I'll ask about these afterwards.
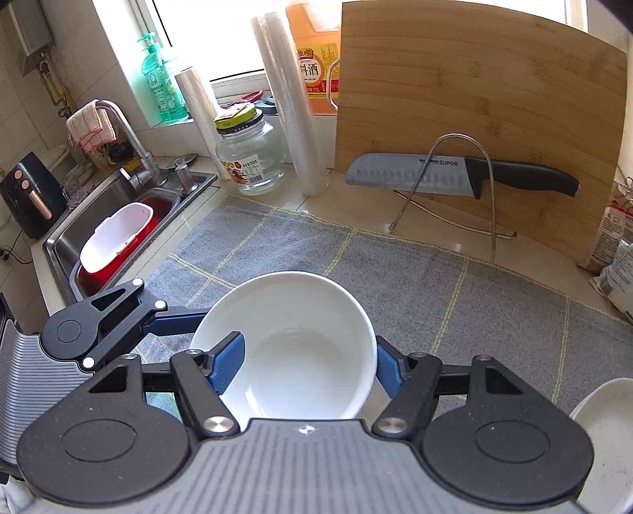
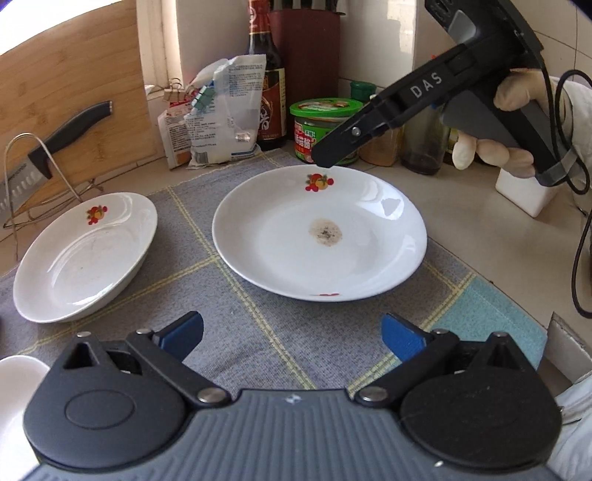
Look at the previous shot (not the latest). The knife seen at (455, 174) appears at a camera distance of 281 millimetres.
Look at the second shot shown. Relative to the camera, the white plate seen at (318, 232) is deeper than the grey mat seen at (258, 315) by 64 millimetres.
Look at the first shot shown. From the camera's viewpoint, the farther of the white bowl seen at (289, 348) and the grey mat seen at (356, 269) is the grey mat.
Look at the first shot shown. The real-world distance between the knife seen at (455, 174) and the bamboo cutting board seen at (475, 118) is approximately 68 millimetres.
